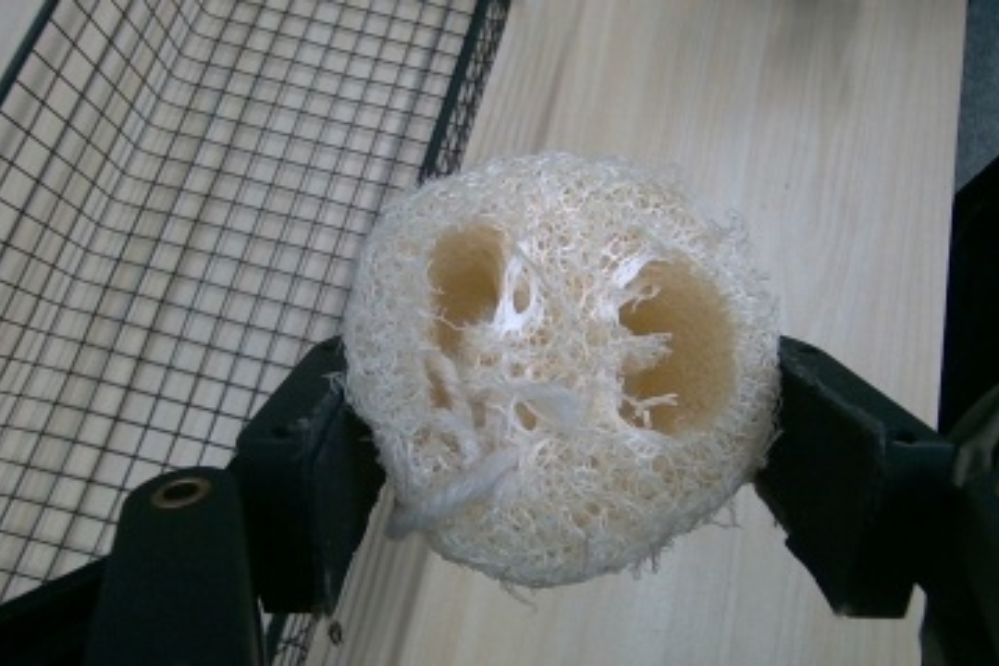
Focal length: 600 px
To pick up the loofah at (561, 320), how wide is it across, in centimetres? 5.8
